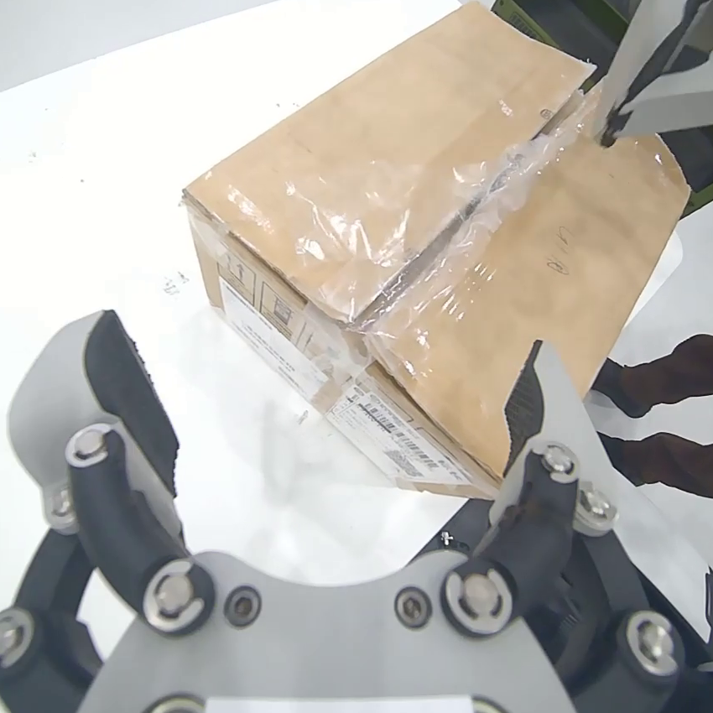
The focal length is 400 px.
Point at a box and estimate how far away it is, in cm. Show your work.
Location: (434, 217)
Opposite edges: (311, 102), (594, 372)
Size in the image = √((594 − 311)² + (372 − 102)²) = 391 px
Real size ≈ 23.8 cm
Depth = focal length × real size / size in the image = 400 × 23.8 / 391 = 24.3 cm
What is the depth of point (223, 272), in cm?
25.6
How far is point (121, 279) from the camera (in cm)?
35.9
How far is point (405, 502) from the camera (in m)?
0.341
